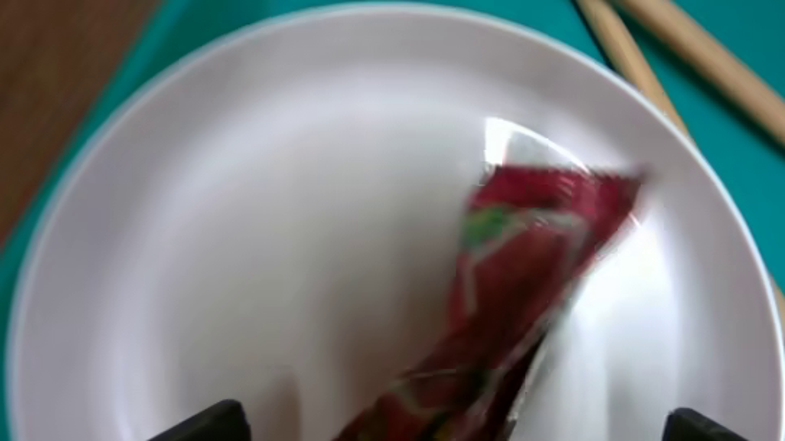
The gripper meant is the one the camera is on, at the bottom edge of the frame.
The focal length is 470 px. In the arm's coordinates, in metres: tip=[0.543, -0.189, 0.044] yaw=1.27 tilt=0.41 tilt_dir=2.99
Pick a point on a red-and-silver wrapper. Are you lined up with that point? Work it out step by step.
Red-and-silver wrapper: at (521, 304)
Going straight down, the gripper lands at: (453, 420)
Error right in the image ≈ 0.015 m
Error up in the image ≈ 0.023 m
Image right, in the arm's axes = (cos(yaw), sin(yaw)) = (cos(1.27), sin(1.27)) = (0.296, 0.955)
Image up, in the arm's axes = (-sin(yaw), cos(yaw)) = (-0.955, 0.296)
Move = error right · image right + error up · image up = 0.015 · (0.296, 0.955) + 0.023 · (-0.955, 0.296) = (-0.018, 0.021) m
New position = tip + move = (0.543, -0.189) + (-0.018, 0.021) = (0.525, -0.168) m
Distance to move = √((-0.018)² + 0.021²) = 0.028 m
Lined up (within 0.02 m)? 0.028 ≥ 0.02, so no
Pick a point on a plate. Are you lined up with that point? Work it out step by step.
Plate: at (256, 245)
Going straight down, the gripper lands at: (453, 420)
Error right in the image ≈ -0.058 m
Error up in the image ≈ 0.036 m
Image right, in the arm's axes = (cos(yaw), sin(yaw)) = (cos(1.27), sin(1.27)) = (0.296, 0.955)
Image up, in the arm's axes = (-sin(yaw), cos(yaw)) = (-0.955, 0.296)
Move = error right · image right + error up · image up = -0.058 · (0.296, 0.955) + 0.036 · (-0.955, 0.296) = (-0.052, -0.045) m
New position = tip + move = (0.543, -0.189) + (-0.052, -0.045) = (0.491, -0.234) m
Distance to move = √((-0.052)² + (-0.045)²) = 0.069 m
Lined up (within 0.02 m)? 0.069 ≥ 0.02, so no
